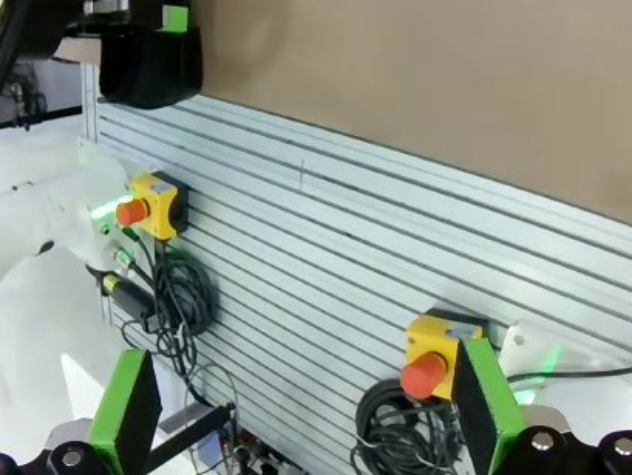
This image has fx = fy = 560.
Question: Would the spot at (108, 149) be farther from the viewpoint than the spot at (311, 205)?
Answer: yes

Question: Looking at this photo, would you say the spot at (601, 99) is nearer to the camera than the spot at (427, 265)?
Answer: yes

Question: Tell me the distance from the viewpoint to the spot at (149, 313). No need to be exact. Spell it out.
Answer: thirty-eight inches

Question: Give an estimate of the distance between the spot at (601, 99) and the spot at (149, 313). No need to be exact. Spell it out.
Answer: thirty-three inches

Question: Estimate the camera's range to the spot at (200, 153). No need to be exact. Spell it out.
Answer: thirty-one inches

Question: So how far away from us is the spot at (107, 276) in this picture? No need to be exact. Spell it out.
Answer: forty-one inches

